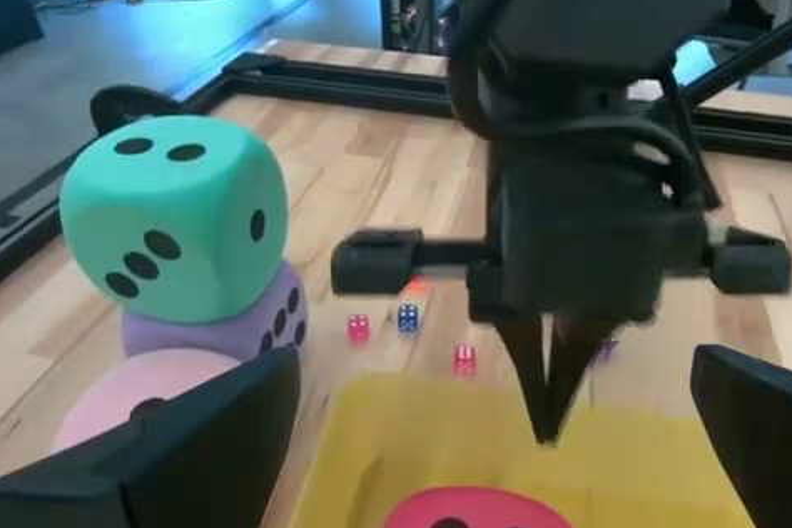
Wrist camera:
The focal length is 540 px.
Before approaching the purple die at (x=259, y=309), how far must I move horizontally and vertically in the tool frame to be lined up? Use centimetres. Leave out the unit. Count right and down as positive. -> -11.7, 6.5
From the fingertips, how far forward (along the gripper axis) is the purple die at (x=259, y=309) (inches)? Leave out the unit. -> 6.9
